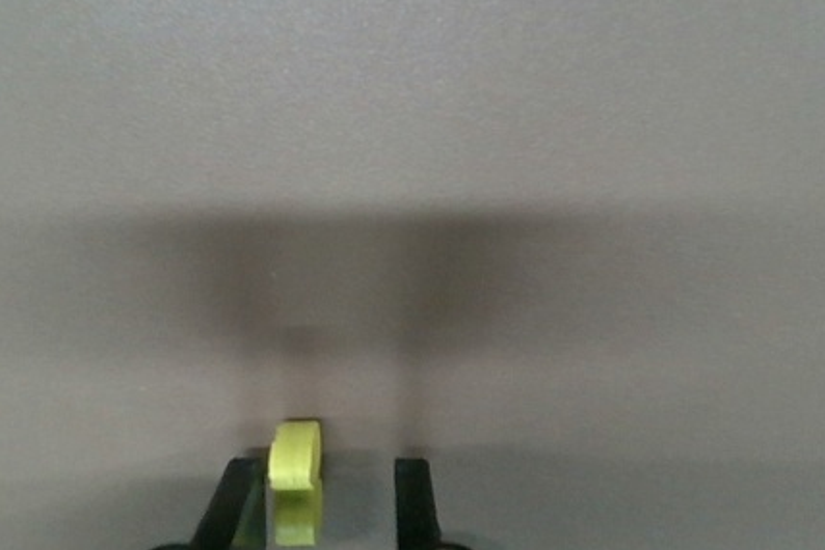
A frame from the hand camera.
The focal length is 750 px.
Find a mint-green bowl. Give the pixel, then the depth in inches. mint-green bowl not visible
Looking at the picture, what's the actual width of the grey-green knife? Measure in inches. can't see any grey-green knife
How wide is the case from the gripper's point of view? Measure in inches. case not visible
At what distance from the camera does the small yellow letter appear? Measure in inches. 6.0 inches
